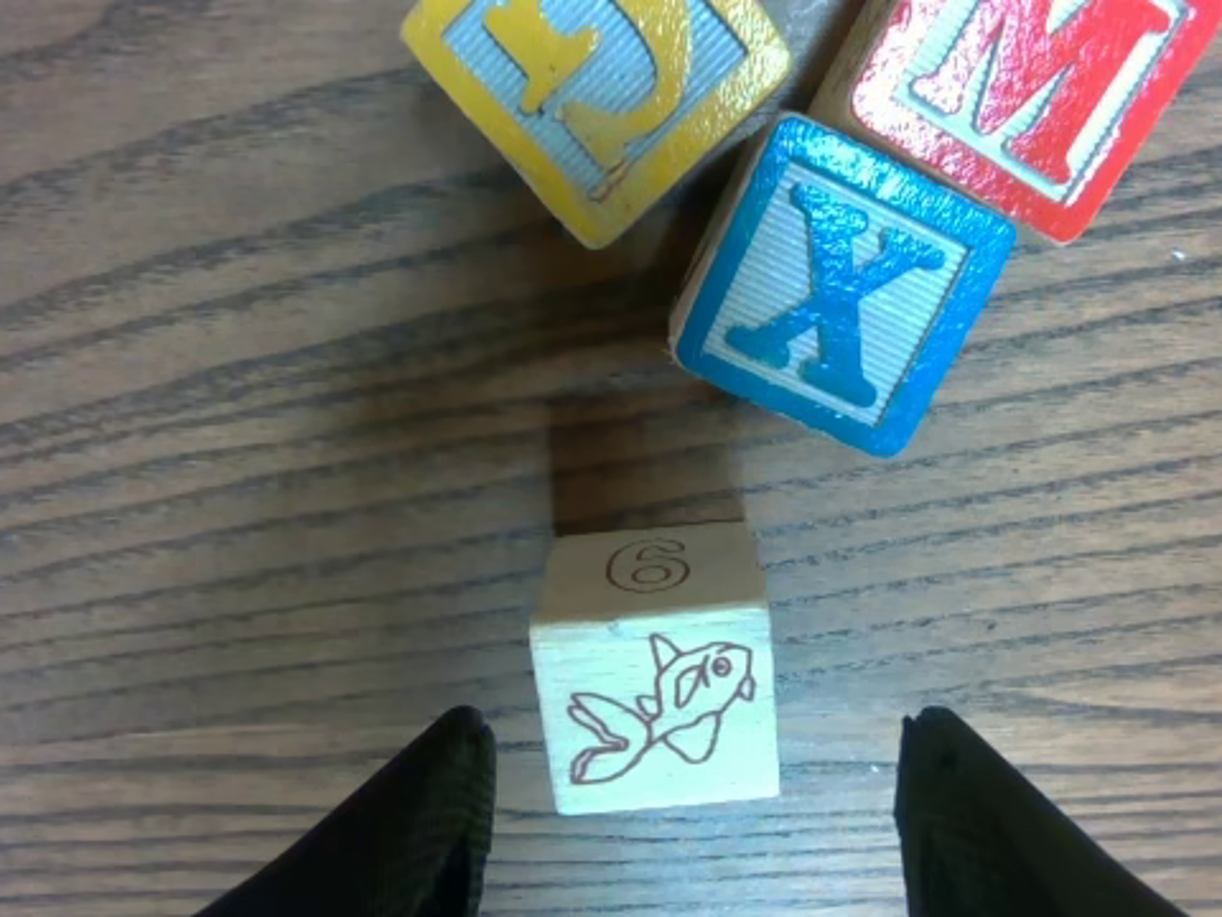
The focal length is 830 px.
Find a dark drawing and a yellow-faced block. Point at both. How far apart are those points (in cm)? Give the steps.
Dark drawing: pixel (703, 676), depth ≈ 10.5 cm
Yellow-faced block: pixel (602, 87), depth ≈ 8.6 cm
Gap in the image plane ≈ 6.7 cm
Depth gap = 10.5 − 8.6 = 1.9 cm
Straight-line distance = √(gap in the image plane² + depth gap²) = √(6.7² + 1.9²) = 7.0 cm
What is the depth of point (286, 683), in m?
0.138
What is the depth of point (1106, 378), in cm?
12.6
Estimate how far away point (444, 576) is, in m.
0.133
